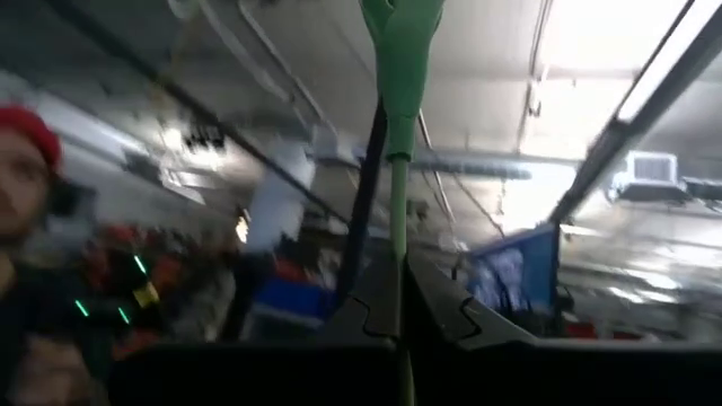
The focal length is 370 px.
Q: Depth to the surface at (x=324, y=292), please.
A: Depth: 228.8cm.
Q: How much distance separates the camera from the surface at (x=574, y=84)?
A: That's 248.8cm.
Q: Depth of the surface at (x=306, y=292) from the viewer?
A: About 231.0cm from the camera.
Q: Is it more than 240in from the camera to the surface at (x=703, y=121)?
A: no
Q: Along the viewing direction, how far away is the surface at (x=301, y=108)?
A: Looks like 328.8cm.
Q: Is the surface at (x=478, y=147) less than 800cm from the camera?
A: yes
